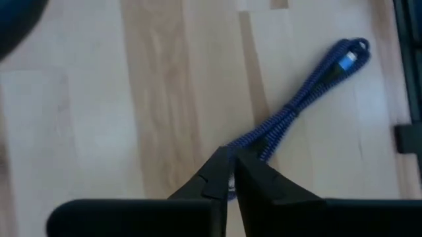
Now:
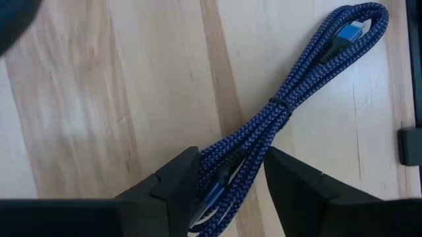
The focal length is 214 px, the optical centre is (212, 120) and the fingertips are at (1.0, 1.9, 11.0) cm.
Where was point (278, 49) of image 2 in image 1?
[295, 63]
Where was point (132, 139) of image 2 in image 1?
[195, 125]
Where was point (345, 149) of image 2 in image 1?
[349, 139]
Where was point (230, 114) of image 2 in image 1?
[260, 107]
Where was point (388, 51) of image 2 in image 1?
[382, 65]
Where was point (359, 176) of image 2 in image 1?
[362, 160]
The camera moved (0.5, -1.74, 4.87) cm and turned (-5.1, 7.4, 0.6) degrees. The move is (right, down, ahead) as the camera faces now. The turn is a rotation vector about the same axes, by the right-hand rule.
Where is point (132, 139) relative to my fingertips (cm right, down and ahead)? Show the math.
Match in image 1: (195, 125)
Lens distortion: small
Corrected for the turn = (195, 125) rotated by (5.1, -7.4, -0.6) degrees = (167, 106)
Shift in x = 167 - 132 = 35 px
Pixels from centre = 167 - 212 = -45 px
Depth = (focal length * move right - pixels from centre * move ahead) / shift = (214 * 0.5 - (-45) * 4.87) / 35 = (107 - (-219.15)) / 35 = 326.15 / 35 = 9.3 cm
Right of the camera = (x - centre x) * depth / focal length = (132 - 212) * 9.3 / 214 = -3.5 cm
Down from the camera = (y - centre y) * depth / focal length = (139 - 120) * 9.3 / 214 = 0.8 cm
Offset = (right, down, depth) - fingertips = (-3.5, 0.8, 9.3) - (1.0, 1.9, 11.0) = (-4.5, -1.1, -1.7) cm
Is that point where the fingertips would close? maybe
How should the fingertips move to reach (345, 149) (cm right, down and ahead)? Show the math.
Match in image 1: (349, 139)
Lens distortion: small
Corrected for the turn = (349, 139) rotated by (5.1, -7.4, -0.6) degrees = (313, 118)
Shift in x = 313 - 345 = -32 px
Pixels from centre = 313 - 212 = 101 px
Depth = (focal length * move right - pixels from centre * move ahead) / shift = (214 * 0.5 - 101 * 4.87) / (-32) = (107 - 491.87) / (-32) = -384.87 / (-32) = 12.0 cm
Right of the camera ≈ 7.6 cm
Down from the camera ≈ 1.7 cm
Offset = (right, down, depth) - fingertips = (7.6, 1.7, 12.0) - (1.0, 1.9, 11.0) = (6.6, -0.2, 1.0) cm
Is that point where the fingertips would close? no
